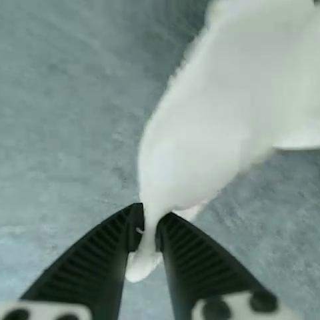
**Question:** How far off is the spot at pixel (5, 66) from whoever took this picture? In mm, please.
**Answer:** It's about 251 millimeters away.

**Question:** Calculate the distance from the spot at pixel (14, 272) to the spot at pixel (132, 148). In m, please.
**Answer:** ~0.181 meters

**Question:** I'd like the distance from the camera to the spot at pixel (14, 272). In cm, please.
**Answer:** 30.1 centimeters or so.

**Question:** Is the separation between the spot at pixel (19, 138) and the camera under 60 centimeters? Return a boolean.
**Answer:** True

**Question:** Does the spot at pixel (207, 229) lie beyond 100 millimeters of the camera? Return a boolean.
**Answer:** True

